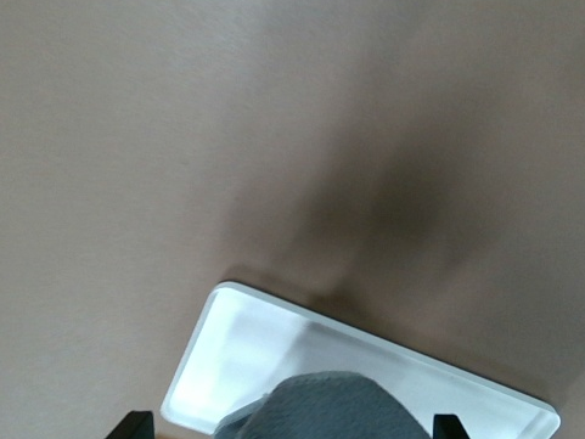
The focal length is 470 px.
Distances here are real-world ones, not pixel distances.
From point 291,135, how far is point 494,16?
0.359 feet

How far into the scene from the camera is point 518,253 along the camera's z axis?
0.842 feet

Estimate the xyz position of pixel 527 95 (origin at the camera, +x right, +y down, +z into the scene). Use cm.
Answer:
(11.5, -6.1, 22.6)

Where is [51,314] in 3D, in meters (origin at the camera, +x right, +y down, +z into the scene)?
(-0.141, 0.056, 0.283)

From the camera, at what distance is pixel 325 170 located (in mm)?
245

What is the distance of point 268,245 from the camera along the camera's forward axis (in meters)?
0.261

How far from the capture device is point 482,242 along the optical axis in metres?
0.255

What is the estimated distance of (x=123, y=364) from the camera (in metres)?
0.295

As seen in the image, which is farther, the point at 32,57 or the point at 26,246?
the point at 26,246

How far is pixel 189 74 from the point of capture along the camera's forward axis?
231 millimetres

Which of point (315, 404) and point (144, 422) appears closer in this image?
point (144, 422)

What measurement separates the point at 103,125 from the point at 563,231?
249mm

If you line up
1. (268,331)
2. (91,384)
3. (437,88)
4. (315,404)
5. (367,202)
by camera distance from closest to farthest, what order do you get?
(315,404) < (437,88) < (367,202) < (268,331) < (91,384)

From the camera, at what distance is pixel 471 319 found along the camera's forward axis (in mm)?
273

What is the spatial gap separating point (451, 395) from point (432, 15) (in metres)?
0.224

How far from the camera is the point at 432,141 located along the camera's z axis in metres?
0.236

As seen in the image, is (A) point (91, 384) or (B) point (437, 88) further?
(A) point (91, 384)

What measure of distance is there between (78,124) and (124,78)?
0.112 feet

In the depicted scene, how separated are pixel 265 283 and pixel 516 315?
0.151 metres

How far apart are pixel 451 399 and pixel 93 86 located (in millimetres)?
274

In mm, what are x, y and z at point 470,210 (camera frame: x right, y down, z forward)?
(96, -5, 249)

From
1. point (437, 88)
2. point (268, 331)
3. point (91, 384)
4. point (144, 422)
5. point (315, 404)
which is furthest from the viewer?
point (91, 384)

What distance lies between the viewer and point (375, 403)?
207 millimetres
